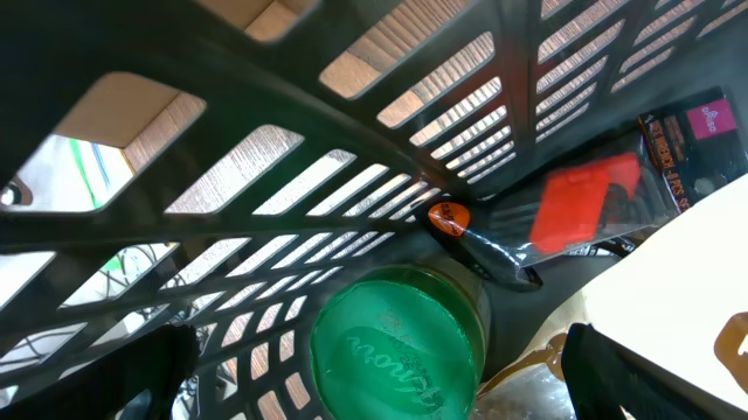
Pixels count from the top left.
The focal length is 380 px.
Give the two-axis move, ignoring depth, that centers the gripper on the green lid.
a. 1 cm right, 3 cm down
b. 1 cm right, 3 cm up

a

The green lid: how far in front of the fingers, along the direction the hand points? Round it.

3 cm

